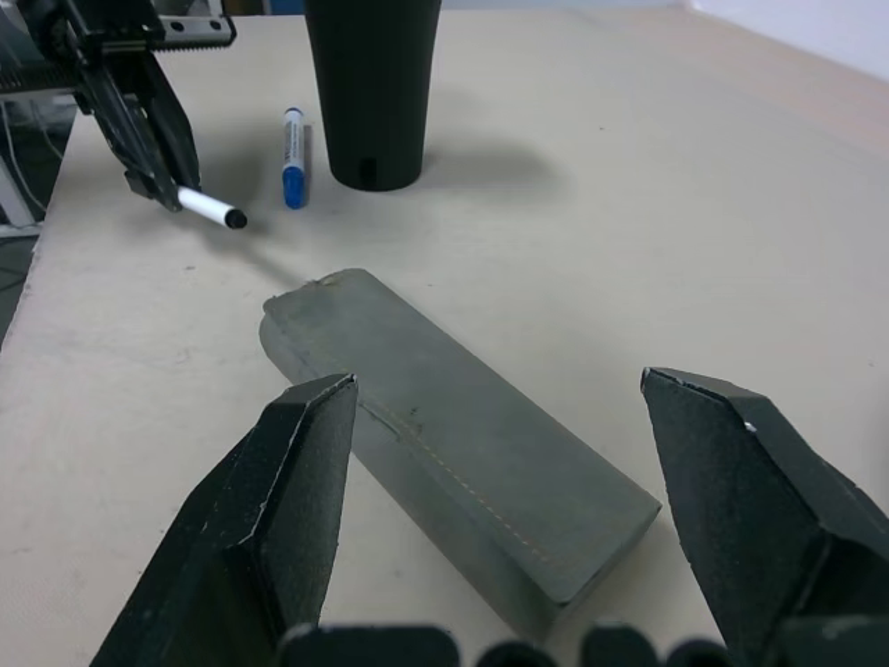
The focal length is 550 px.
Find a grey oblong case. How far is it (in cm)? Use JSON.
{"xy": [459, 445], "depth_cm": 17.0}
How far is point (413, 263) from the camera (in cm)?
27.4
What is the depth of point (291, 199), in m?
0.302
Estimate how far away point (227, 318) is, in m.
0.239
